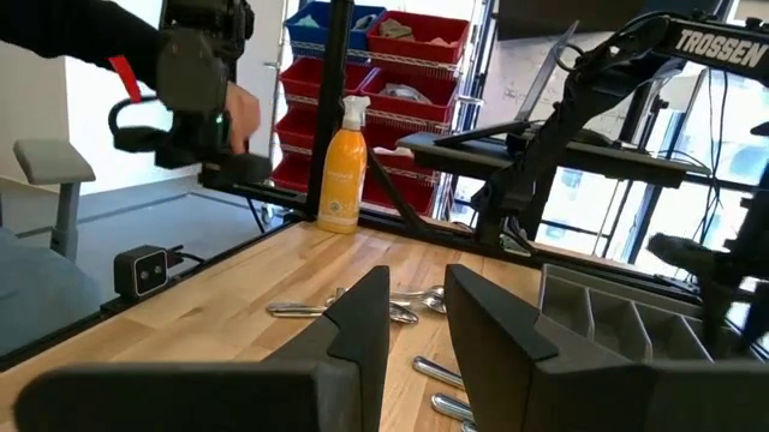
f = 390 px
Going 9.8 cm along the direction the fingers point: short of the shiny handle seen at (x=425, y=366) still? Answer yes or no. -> Yes.
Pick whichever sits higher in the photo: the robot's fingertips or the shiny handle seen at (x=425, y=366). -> The robot's fingertips.
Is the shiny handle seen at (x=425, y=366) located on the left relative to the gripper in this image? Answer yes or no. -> No.
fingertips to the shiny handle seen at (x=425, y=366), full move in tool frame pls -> 3.1 cm right, 22.2 cm down, 21.8 cm forward.
